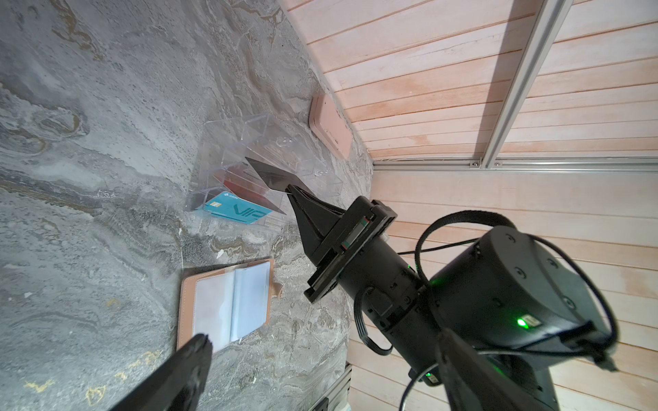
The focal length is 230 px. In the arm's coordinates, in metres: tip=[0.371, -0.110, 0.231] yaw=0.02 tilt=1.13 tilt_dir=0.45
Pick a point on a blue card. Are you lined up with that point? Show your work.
Blue card: at (234, 211)
Spot straight below the gripper: (98, 264)
Offset right in the image ≈ 0.118 m
Offset up in the image ≈ 0.033 m
Image right, in the arm's axes = (cos(yaw), sin(yaw)) = (cos(0.02), sin(0.02)) = (1.000, 0.020)
Image up, in the arm's axes = (-sin(yaw), cos(yaw)) = (-0.020, 1.000)
Move = offset right × image right + offset up × image up = 0.118 × (1.000, 0.020) + 0.033 × (-0.020, 1.000) = (0.117, 0.035) m
Goal = tip + move = (0.371, -0.110) + (0.117, 0.035) = (0.488, -0.075) m
Distance to move = √(0.117² + 0.035²) = 0.122 m
Lined up (within 0.02 m)? 0.122 ≥ 0.02, so no
